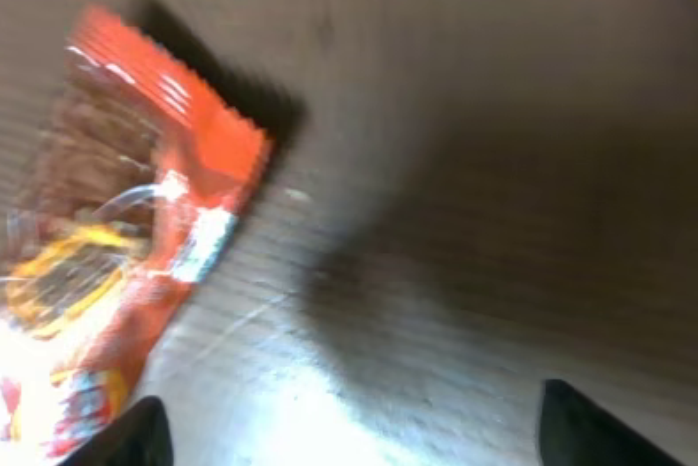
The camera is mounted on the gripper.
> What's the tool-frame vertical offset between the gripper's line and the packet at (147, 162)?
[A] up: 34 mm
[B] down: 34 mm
A
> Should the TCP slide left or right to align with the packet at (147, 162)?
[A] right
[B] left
B
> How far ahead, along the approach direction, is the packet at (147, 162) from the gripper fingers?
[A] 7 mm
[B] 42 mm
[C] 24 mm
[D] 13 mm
B
